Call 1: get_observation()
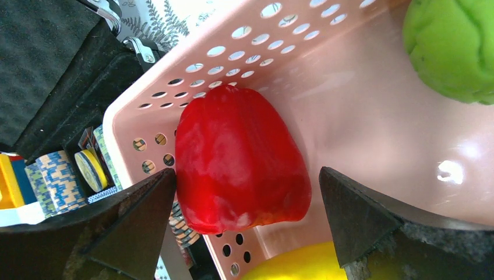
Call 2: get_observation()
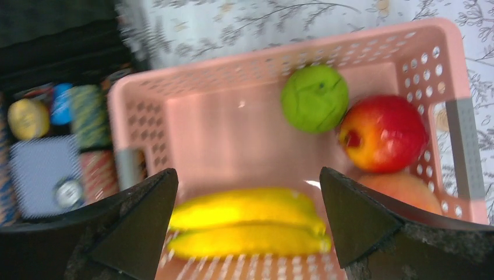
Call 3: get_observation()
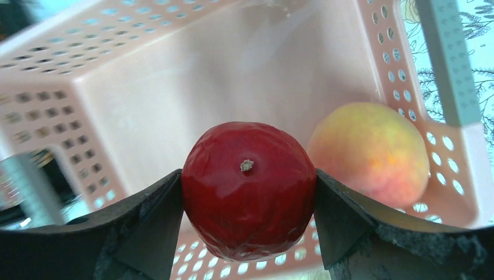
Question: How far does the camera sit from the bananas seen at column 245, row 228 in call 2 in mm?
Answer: approximately 264 mm

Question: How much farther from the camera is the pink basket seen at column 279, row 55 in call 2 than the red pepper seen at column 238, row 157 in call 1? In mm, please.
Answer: 89 mm

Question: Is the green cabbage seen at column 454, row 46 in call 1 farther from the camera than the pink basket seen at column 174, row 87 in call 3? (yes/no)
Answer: no

